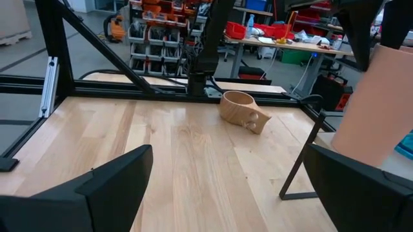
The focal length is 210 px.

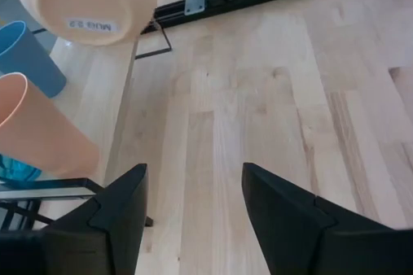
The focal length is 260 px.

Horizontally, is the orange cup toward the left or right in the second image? Left.
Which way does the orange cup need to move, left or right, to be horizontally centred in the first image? Left.
